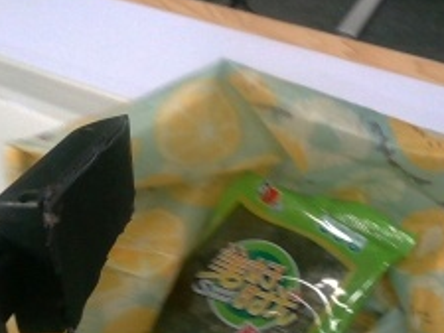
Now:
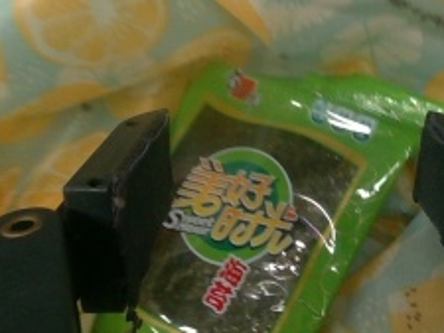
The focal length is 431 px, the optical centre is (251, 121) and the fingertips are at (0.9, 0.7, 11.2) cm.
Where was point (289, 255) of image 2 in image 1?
[292, 328]
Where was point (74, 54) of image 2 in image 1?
[178, 155]
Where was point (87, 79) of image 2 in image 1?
[174, 172]
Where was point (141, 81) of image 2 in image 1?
[200, 178]
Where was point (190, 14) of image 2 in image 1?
[254, 142]
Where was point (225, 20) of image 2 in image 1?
[275, 150]
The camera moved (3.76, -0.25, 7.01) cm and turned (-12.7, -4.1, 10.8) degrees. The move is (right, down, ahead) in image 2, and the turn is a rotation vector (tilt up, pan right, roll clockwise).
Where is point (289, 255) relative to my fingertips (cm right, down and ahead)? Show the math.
Same point in image 1: (292, 328)
Lens distortion: small
Without the rotation = (292, 328) rotated by (12.7, 4.1, -10.8) degrees = (346, 209)
Shift in x = 346 - 289 = 57 px
Pixels from centre = 346 - 251 = 95 px
Depth = (focal length * move right - pixels from centre * move ahead) / shift = (431 * 3.76 - 95 * 7.01) / 57 = (1620.56 - 665.95) / 57 = 954.61 / 57 = 16.7 cm
Right of the camera = (x - centre x) * depth / focal length = (289 - 251) * 16.7 / 431 = 1.5 cm
Down from the camera = (y - centre y) * depth / focal length = (255 - 121) * 16.7 / 431 = 5.2 cm
Offset = (right, down, depth) - fingertips = (1.5, 5.2, 16.7) - (0.9, 0.7, 11.2) = (0.6, 4.5, 5.5) cm
Would the fingertips close on that exact spot? no
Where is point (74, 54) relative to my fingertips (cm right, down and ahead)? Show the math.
Same point in image 1: (178, 155)
Lens distortion: small
Without the rotation = (178, 155) rotated by (12.7, 4.1, -10.8) degrees = (208, 70)
Shift in x = 208 - 74 = 134 px
Pixels from centre = 208 - 251 = -43 px
Depth = (focal length * move right - pixels from centre * move ahead) / shift = (431 * 3.76 - (-43) * 7.01) / 134 = (1620.56 - (-301.43)) / 134 = 1921.99 / 134 = 14.3 cm
Right of the camera = (x - centre x) * depth / focal length = (74 - 251) * 14.3 / 431 = -5.9 cm
Down from the camera = (y - centre y) * depth / focal length = (54 - 121) * 14.3 / 431 = -2.2 cm
Offset = (right, down, depth) - fingertips = (-5.9, -2.2, 14.3) - (0.9, 0.7, 11.2) = (-6.8, -2.9, 3.1) cm
Would the fingertips close on that exact spot? no
